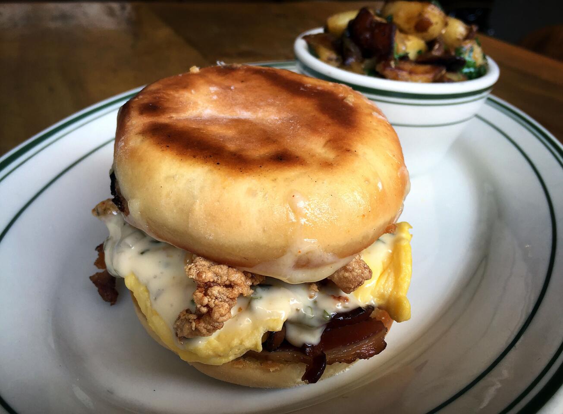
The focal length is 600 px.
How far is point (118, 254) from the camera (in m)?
0.217
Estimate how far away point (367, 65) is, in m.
0.304
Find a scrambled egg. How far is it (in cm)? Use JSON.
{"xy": [256, 325], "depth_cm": 20.0}
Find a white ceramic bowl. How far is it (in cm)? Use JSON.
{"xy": [412, 105], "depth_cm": 29.4}
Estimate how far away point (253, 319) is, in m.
0.201
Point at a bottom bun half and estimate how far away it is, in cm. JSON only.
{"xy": [259, 367], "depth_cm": 21.0}
